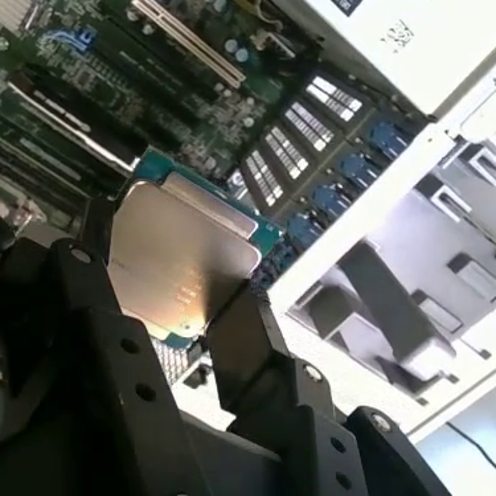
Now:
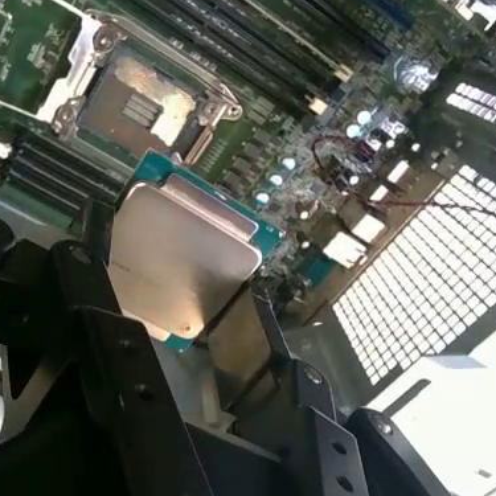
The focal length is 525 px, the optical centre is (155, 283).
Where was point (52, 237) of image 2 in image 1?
on the gripper
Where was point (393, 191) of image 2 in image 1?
hidden
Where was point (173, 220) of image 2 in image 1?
moved
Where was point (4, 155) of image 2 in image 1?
out of view
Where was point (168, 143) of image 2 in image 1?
out of view
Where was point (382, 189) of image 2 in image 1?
hidden
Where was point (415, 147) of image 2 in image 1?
hidden
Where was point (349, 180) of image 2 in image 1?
hidden
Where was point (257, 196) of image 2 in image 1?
hidden
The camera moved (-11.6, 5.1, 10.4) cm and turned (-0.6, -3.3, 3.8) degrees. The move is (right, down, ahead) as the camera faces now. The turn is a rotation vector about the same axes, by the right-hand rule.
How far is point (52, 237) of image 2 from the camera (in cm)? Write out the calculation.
Match in image 1: it moves with the camera, so can't triangulate
Estimated depth ≈ 12.2 cm
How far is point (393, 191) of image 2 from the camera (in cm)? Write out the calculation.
Match in image 1: hidden, so can't triangulate
Estimated depth ≈ 31.8 cm
